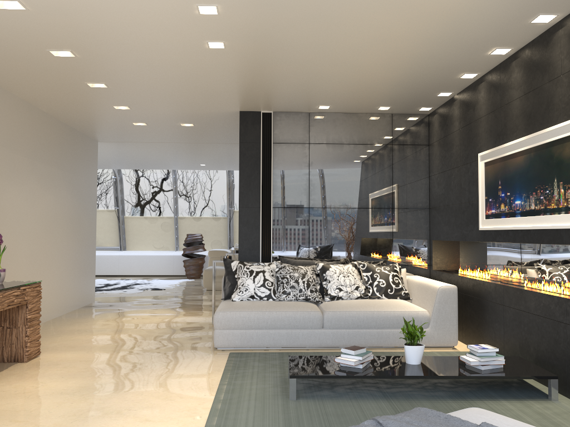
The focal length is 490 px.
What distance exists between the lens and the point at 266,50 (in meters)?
4.48

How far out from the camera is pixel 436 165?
652 centimetres

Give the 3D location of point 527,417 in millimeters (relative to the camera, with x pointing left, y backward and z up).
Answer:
(-1619, -3296, -1366)

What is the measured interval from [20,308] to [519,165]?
4803 mm

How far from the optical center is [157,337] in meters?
5.87

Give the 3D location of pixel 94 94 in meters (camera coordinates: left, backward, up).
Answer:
(2.29, -5.92, 1.43)

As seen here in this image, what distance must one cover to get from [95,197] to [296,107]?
443 centimetres

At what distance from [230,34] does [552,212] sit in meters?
2.98

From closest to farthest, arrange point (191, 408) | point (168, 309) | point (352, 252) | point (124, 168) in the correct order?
1. point (191, 408)
2. point (352, 252)
3. point (168, 309)
4. point (124, 168)

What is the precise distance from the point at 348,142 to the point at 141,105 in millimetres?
2794

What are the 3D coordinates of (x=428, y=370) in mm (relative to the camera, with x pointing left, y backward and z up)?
(-1102, -3780, -1204)

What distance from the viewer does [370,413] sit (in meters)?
3.37

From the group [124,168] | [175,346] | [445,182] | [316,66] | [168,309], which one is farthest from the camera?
[124,168]

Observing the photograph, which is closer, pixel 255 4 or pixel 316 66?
pixel 255 4

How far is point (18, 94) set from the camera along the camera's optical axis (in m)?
5.96

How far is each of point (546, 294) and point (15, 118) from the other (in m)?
6.01

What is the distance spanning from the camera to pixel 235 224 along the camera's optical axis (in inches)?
569

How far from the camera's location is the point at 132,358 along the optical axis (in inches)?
191

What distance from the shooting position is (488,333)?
16.4 ft

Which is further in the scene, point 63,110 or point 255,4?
point 63,110

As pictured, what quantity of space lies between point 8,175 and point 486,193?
5.38 metres

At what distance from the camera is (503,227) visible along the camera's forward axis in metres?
4.65
